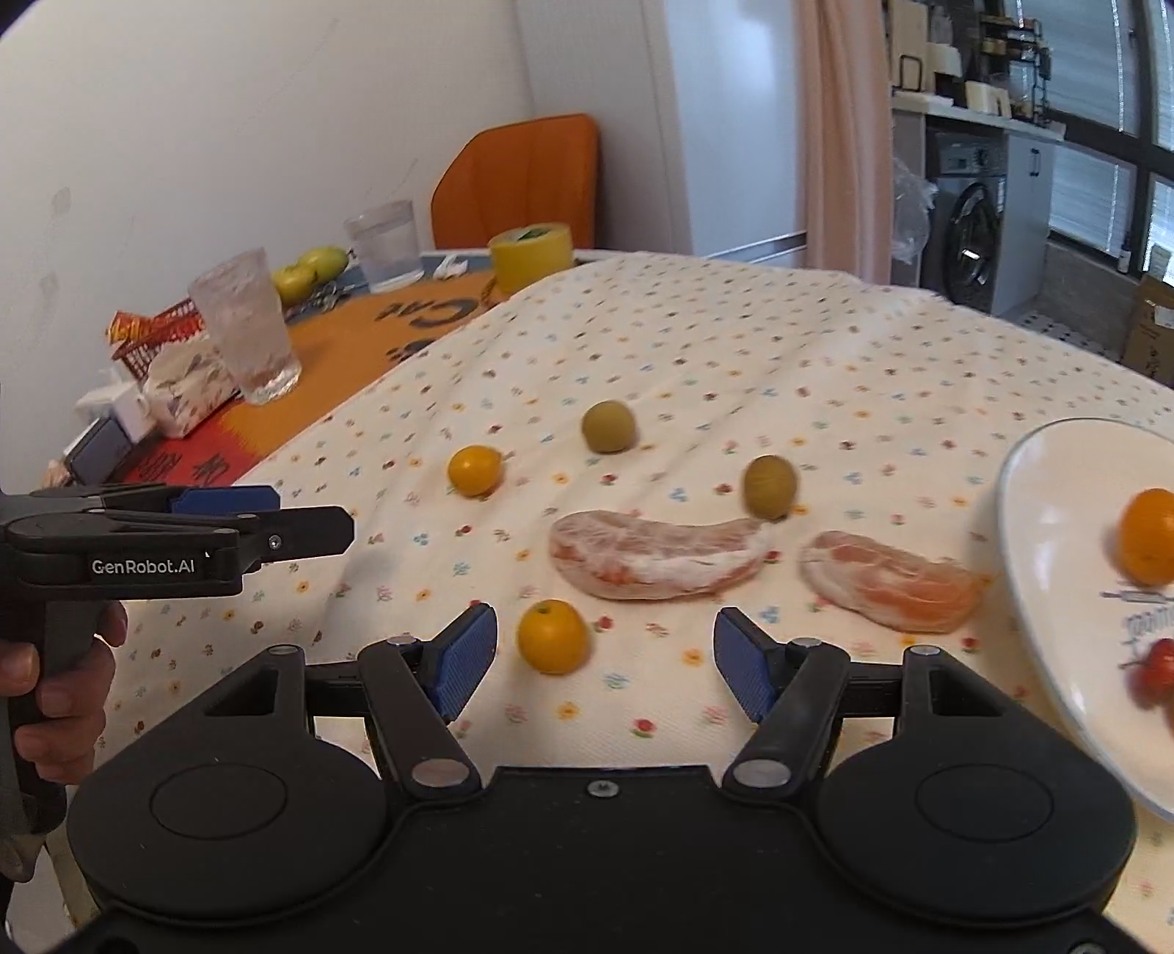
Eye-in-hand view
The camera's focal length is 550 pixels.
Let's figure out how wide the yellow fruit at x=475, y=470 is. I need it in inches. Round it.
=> Roughly 1 in.
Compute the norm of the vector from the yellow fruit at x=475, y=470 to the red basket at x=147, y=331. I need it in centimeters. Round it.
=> Roughly 58 cm in a straight line.
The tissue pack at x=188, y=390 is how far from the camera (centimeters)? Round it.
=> It's roughly 39 cm from the lens.
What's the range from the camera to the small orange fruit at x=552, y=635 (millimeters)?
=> Somewhere near 178 mm.
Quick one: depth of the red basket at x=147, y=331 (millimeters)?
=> That's 482 mm.
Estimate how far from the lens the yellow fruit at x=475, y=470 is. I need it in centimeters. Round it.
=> Maybe 26 cm.
